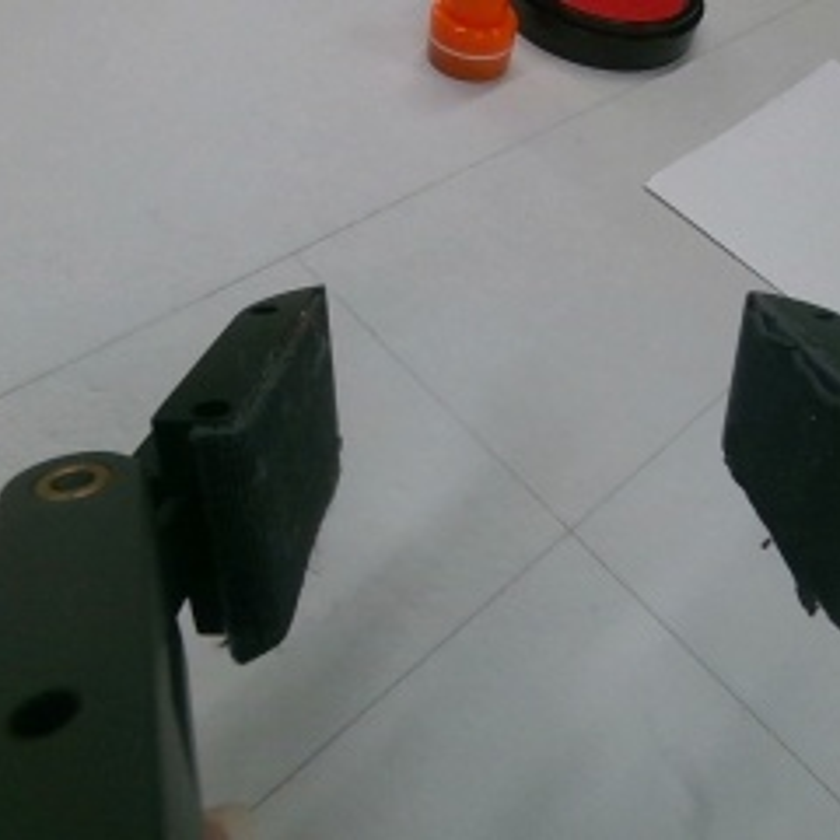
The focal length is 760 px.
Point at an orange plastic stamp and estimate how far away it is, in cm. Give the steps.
Pixel: (484, 36)
Edge pixels: (432, 40), (512, 40)
Span in pixels = 512 − 432 = 80 px
Real span ≈ 2.4 cm
Distance from the camera = focal length × real span / span in pixels = 760 × 2.4 / 80 = 22.8 cm
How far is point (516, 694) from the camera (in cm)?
13.1
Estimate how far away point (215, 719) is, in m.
0.121
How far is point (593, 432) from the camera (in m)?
0.165
